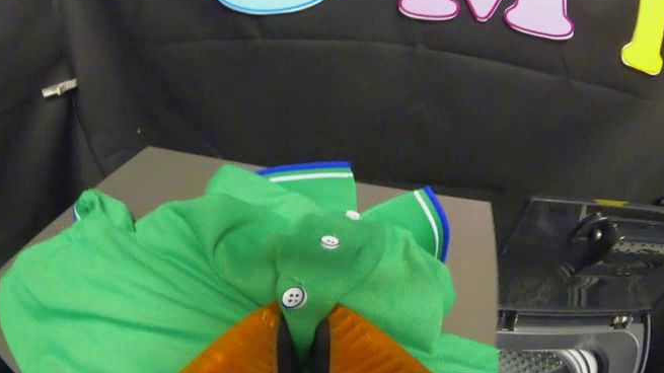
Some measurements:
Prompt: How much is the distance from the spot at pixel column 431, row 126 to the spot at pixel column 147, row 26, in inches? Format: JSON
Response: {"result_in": 28.6}

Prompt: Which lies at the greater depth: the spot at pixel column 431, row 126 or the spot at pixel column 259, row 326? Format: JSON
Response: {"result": "spot at pixel column 431, row 126"}

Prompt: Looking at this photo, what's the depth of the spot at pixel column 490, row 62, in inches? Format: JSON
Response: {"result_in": 22.3}

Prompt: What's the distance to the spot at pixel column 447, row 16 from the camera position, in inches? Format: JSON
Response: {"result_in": 20.6}

